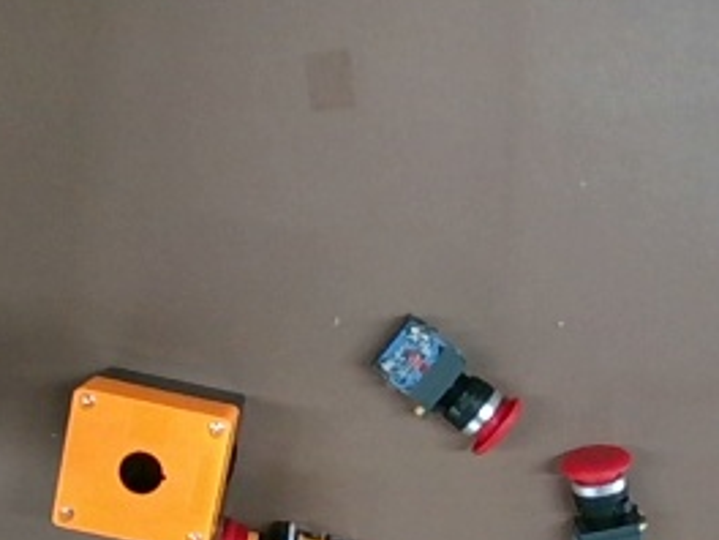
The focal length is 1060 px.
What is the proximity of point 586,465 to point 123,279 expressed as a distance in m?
0.264

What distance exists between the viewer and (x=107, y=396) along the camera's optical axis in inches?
20.16

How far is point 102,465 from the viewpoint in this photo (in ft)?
1.687

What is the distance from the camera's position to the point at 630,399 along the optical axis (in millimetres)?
567

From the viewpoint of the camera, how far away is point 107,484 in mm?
515

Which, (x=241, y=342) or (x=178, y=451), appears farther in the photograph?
(x=241, y=342)

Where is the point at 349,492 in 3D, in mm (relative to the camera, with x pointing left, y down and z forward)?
(5, 122, 572)

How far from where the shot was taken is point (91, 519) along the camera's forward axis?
1.694ft

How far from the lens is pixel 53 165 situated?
0.560 metres

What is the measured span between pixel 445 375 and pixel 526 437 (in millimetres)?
67

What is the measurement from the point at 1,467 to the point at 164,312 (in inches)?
4.94

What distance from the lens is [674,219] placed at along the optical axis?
559mm

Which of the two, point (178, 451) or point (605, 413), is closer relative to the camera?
point (178, 451)

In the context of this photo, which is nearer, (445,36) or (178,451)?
(178,451)

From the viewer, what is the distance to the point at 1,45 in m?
0.555

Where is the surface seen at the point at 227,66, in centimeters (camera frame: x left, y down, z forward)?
(6.7, -10.3, 55.5)

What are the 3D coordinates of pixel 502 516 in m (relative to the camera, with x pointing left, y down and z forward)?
(-0.079, 0.137, 0.573)

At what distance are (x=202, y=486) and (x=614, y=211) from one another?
0.256 m

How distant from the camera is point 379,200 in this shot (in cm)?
56.0

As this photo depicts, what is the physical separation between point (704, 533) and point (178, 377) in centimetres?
30.3

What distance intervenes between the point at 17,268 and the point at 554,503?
1.035ft
